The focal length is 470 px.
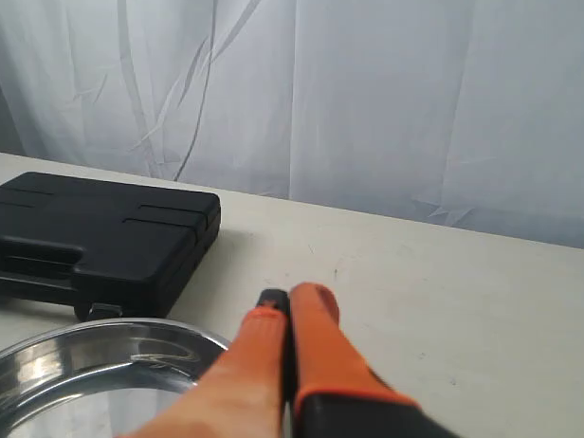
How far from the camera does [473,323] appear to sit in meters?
0.482

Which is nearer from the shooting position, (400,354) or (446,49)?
(400,354)

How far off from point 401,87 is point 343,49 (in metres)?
0.097

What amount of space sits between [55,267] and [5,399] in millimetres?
157

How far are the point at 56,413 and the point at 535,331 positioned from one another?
17.06 inches

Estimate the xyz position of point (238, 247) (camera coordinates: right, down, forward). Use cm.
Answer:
(-6.8, 3.6, 59.2)

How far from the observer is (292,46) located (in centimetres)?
67.1

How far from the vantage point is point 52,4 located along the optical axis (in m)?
0.769

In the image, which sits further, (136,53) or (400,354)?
(136,53)

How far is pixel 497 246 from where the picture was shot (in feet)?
2.069

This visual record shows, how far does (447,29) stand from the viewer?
0.595 m

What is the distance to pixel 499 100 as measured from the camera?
0.614 m

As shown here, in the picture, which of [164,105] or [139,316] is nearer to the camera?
[139,316]

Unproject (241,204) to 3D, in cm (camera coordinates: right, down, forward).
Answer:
(-7.7, -2.2, 70.7)

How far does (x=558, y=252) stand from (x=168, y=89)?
631 mm

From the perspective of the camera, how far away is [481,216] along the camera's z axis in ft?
2.275

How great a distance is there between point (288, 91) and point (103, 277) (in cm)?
40.8

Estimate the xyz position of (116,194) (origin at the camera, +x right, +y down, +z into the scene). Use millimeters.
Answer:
(-215, -30, 573)

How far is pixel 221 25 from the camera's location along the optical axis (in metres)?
0.691

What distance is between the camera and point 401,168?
700mm

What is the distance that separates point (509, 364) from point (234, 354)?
41.9cm
